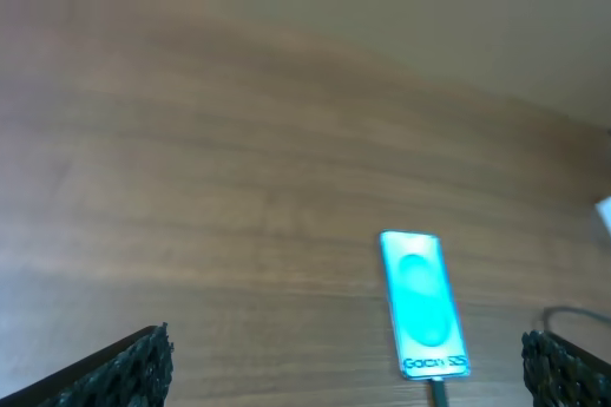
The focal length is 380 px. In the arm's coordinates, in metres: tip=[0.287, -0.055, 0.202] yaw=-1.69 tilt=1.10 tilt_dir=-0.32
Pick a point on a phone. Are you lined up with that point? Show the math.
Phone: pixel (432, 353)
Spot straight below the gripper: below the image
Error right in the image ≈ 0.163 m
Error up in the image ≈ 0.068 m
Image right, in the arm's axes = (cos(yaw), sin(yaw)) = (cos(-1.69), sin(-1.69)) = (-0.119, -0.993)
Image up, in the arm's axes = (-sin(yaw), cos(yaw)) = (0.993, -0.119)
Move = error right · image right + error up · image up = 0.163 · (-0.119, -0.993) + 0.068 · (0.993, -0.119) = (0.048, -0.170) m
Goal = tip + move = (0.287, -0.055) + (0.048, -0.170) = (0.335, -0.225) m
Distance to move = √(0.048² + (-0.170)²) = 0.177 m
Lined up (within 0.02 m)? 0.177 ≥ 0.02, so no
